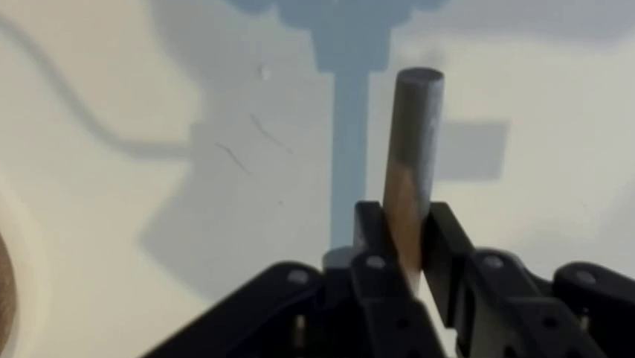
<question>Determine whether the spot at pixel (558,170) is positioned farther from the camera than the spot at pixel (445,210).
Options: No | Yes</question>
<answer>Yes</answer>
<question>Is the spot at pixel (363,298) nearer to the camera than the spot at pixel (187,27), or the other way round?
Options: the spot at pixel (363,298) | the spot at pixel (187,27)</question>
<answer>the spot at pixel (363,298)</answer>
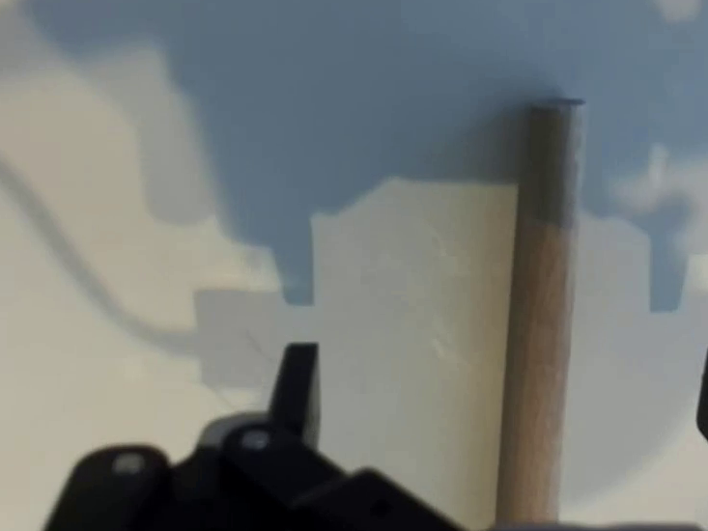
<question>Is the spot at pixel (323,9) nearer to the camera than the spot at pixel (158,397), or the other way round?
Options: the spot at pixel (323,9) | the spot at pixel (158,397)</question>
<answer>the spot at pixel (323,9)</answer>
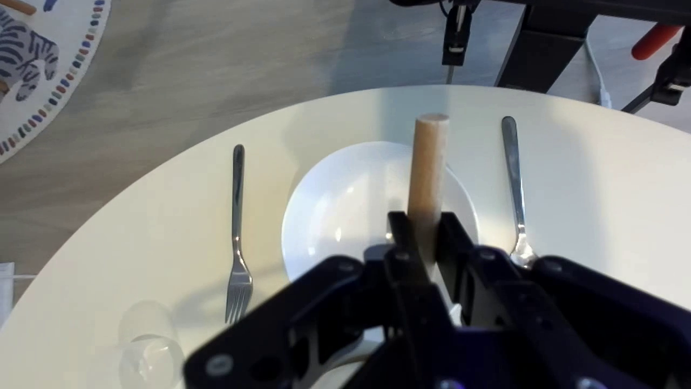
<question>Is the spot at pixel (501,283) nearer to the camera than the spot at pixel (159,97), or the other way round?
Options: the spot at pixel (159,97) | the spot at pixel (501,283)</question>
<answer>the spot at pixel (501,283)</answer>
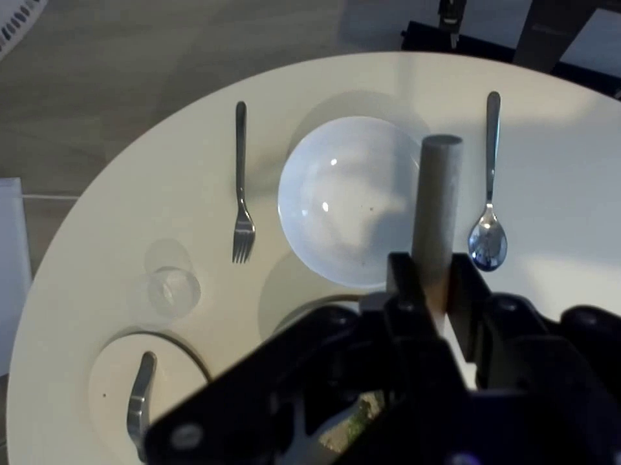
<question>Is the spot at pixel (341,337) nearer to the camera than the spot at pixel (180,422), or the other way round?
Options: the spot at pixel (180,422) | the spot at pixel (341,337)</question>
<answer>the spot at pixel (180,422)</answer>
